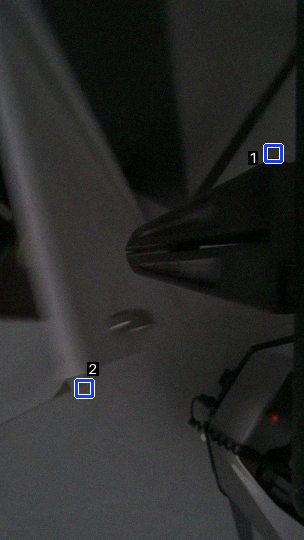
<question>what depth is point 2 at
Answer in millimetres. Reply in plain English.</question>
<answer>The distance between the lens and point 2 is 883 mm.</answer>
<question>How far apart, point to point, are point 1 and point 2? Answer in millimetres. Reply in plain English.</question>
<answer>A string stretched from point 1 to point 2 would measure 1017 mm.</answer>
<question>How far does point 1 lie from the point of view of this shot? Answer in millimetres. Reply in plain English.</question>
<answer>The depth of point 1 is 958 mm.</answer>
